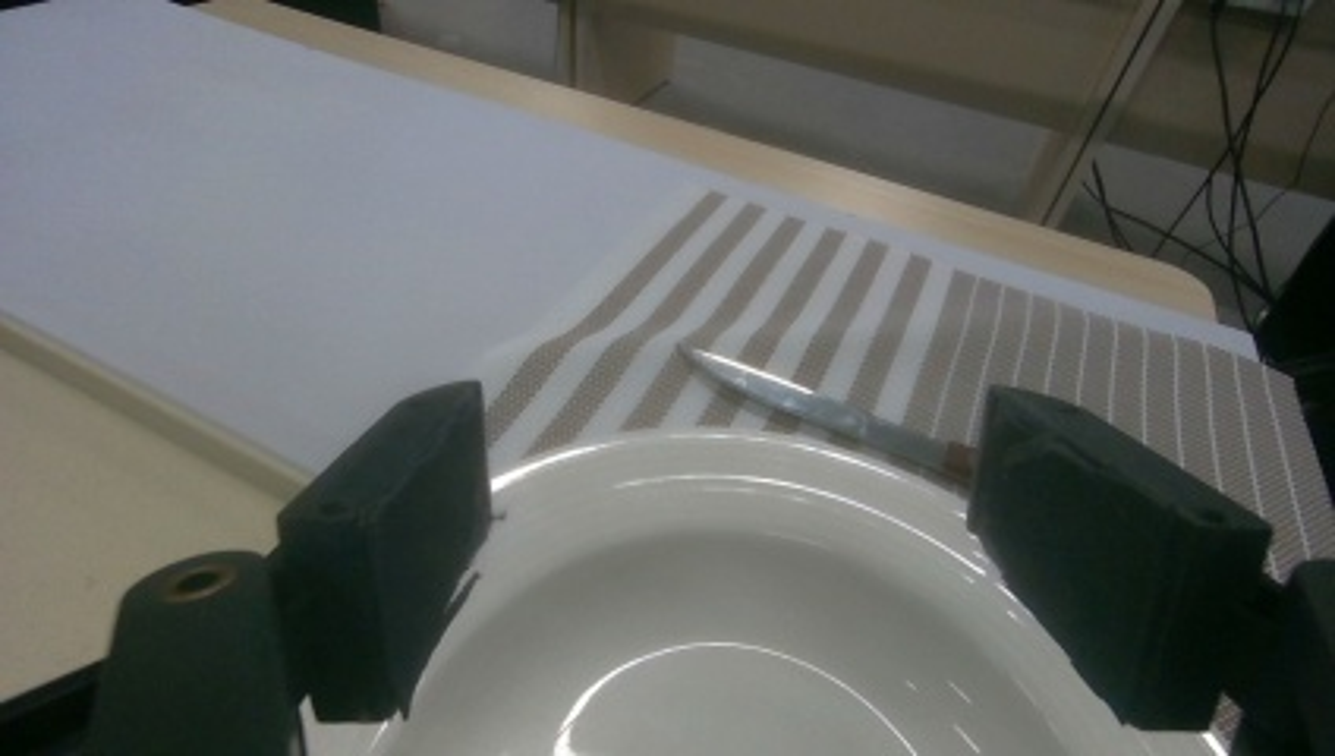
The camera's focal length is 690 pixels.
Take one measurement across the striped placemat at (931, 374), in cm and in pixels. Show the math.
Actual size: about 31.1 cm
Endpoints: (563, 324), (1305, 426)
Apparent size = sqrt((1305 - 563)^2 + (426 - 324)^2) = 749 px
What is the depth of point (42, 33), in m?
0.462
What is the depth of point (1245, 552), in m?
0.059
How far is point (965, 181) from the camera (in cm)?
185.6
